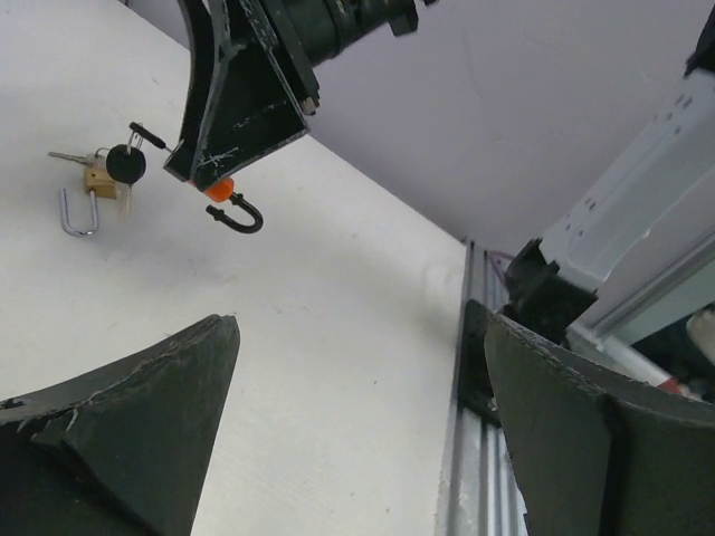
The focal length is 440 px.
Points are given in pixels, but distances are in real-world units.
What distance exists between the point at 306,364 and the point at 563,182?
0.551 metres

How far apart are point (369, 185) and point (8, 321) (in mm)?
525

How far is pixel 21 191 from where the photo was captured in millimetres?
330

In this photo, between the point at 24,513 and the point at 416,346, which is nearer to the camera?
the point at 24,513

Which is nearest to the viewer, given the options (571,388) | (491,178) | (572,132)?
(571,388)

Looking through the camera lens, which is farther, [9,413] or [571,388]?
[571,388]

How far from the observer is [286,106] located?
27.3 cm

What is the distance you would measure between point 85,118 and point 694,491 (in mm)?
525

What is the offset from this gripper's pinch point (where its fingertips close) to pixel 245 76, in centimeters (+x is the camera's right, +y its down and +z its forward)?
(-6.7, -13.5, 11.0)

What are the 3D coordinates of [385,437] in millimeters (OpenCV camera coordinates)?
(22, 133, 352)

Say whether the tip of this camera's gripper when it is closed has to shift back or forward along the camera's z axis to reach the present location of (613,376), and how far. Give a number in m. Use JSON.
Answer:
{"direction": "back", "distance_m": 0.058}

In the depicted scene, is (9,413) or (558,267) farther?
(558,267)

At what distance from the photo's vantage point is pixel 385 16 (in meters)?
0.302

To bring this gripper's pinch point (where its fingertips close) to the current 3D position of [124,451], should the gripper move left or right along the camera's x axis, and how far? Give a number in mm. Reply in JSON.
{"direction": "left", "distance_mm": 44}

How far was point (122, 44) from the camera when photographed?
1.943 ft

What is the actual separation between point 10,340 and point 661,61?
30.71 inches

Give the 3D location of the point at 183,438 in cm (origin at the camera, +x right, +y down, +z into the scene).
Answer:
(-4.3, 4.1, 10.8)

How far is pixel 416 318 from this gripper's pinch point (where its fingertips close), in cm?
35.8

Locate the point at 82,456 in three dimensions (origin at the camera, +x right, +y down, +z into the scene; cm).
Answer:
(-4.4, 2.9, 6.9)

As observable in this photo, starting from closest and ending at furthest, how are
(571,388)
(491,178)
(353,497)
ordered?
1. (571,388)
2. (353,497)
3. (491,178)

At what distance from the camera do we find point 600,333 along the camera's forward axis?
30.01 inches

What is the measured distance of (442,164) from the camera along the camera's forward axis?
733 mm

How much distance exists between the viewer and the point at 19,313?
10.42 inches

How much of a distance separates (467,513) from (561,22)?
62.7 centimetres

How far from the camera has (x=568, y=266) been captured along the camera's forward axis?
0.415 metres

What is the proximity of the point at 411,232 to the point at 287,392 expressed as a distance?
15.25 inches

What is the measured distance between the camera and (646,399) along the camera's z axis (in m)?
0.077
